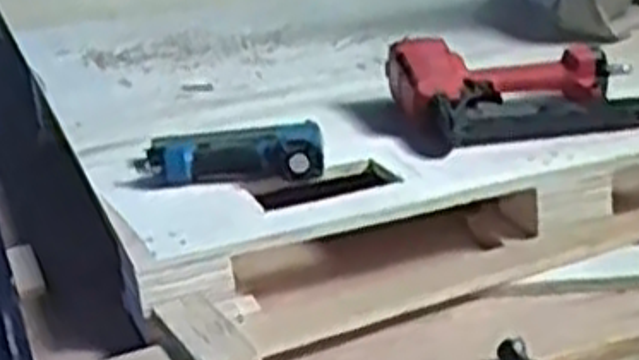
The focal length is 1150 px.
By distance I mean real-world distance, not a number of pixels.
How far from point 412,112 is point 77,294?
0.407 m

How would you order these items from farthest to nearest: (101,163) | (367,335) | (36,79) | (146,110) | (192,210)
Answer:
(36,79) → (146,110) → (101,163) → (192,210) → (367,335)

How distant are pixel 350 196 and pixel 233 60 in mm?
601

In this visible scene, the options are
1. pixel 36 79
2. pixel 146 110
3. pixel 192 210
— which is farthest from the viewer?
pixel 36 79

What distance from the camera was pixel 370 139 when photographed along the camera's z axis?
1290 millimetres

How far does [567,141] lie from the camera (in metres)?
1.175

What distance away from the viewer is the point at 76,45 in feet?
5.688

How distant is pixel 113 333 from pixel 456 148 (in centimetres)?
40.0

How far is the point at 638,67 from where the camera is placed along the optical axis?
53.82 inches

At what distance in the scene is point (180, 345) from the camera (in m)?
0.931

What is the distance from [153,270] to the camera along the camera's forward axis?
1044 mm

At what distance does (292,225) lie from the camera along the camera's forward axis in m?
1.057

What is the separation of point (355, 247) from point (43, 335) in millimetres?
323

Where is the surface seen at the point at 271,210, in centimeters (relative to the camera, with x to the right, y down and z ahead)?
(-4.7, 2.9, 111.8)

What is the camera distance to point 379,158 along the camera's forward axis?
124.6 centimetres

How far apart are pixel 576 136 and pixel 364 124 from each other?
0.268 m

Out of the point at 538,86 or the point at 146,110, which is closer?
the point at 538,86

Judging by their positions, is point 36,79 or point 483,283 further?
point 36,79

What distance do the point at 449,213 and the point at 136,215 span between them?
31.8 centimetres

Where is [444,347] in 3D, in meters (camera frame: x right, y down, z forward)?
(0.112, 0.149, 1.019)

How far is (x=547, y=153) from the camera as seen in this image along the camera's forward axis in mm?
1174

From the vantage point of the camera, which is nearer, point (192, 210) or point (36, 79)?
point (192, 210)

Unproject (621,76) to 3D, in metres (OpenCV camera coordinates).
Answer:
(0.353, -0.121, 1.334)
